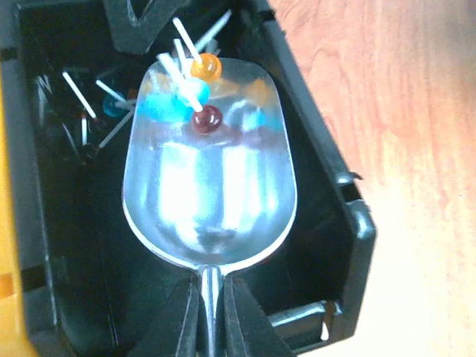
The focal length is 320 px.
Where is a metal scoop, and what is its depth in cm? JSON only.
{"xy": [210, 200], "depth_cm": 12.0}
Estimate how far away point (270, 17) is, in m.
0.152
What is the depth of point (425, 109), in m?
0.237
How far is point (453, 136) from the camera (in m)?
0.231
